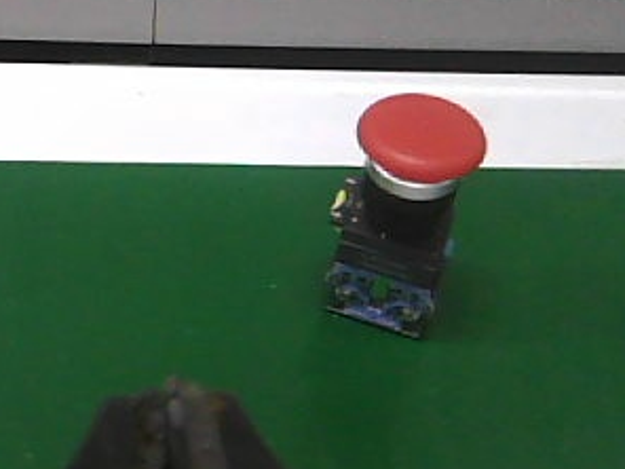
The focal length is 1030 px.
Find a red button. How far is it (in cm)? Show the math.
Location: (419, 136)
Endpoints: (360, 138), (484, 138)
Apparent size = 484 - 360 = 124 px
Actual size ≈ 3.8 cm
Depth = focal length · actual size / apparent size = 1030 · 3.8 / 124 = 31.6 cm
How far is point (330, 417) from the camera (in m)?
0.323
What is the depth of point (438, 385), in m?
0.333
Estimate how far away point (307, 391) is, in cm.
33.0
